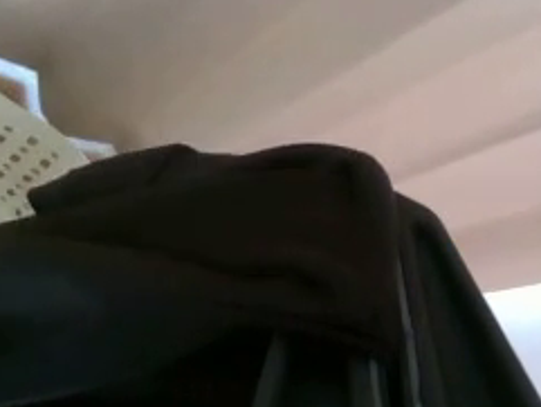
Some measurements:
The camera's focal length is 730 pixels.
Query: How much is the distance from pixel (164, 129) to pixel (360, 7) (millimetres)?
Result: 511
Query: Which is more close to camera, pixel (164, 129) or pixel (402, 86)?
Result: pixel (402, 86)
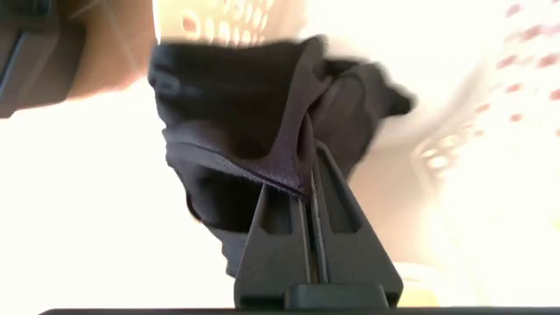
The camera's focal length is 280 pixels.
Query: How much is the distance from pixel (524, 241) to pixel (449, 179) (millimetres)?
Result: 124
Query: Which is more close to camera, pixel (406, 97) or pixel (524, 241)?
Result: pixel (524, 241)
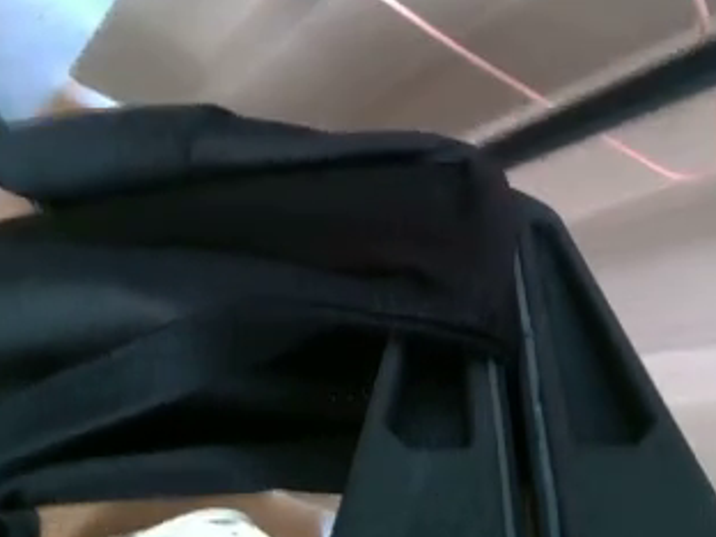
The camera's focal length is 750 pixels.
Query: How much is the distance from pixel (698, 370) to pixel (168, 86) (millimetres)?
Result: 920
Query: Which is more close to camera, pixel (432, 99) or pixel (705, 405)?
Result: pixel (705, 405)
